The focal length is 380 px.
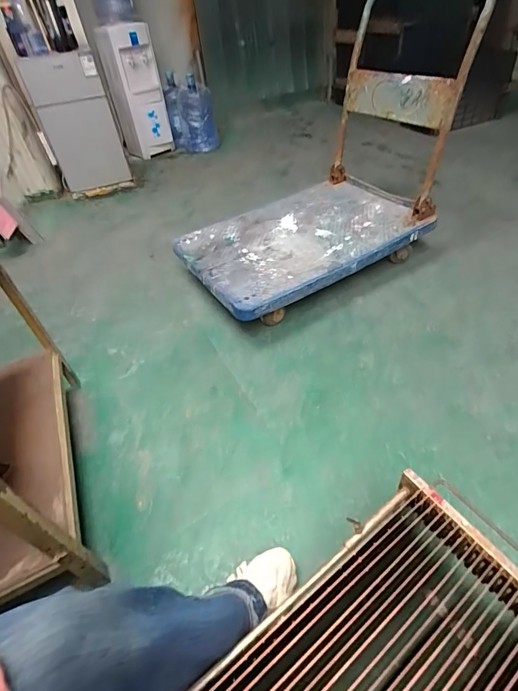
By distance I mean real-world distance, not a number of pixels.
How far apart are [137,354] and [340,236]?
849mm

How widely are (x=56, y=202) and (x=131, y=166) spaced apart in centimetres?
63.0

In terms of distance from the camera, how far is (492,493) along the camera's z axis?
835 millimetres

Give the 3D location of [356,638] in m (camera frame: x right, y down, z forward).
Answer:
(0.126, 0.376, 0.501)

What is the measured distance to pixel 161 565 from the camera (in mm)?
814

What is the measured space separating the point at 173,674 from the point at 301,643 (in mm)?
166

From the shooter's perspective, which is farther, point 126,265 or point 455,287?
point 126,265

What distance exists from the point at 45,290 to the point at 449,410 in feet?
5.177

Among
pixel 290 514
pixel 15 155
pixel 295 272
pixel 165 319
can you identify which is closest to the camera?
pixel 290 514

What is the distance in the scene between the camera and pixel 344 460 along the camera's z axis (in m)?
0.926

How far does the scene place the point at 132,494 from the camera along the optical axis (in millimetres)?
946

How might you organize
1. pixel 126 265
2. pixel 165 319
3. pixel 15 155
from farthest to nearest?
1. pixel 15 155
2. pixel 126 265
3. pixel 165 319

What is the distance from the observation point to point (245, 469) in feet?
3.106

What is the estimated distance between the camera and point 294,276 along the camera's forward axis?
4.067 feet

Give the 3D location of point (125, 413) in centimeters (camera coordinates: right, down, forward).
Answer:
(-38.5, 19.3, 110.6)

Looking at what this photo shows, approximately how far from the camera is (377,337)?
3.962ft

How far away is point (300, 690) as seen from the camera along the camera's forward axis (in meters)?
0.476

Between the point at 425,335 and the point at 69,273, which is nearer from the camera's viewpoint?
the point at 425,335

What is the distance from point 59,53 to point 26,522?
2184 mm

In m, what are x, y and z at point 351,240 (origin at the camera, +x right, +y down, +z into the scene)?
(0.343, -0.389, 1.361)

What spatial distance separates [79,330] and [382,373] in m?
1.081

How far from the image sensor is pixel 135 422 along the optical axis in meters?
1.082

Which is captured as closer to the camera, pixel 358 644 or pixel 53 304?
pixel 358 644
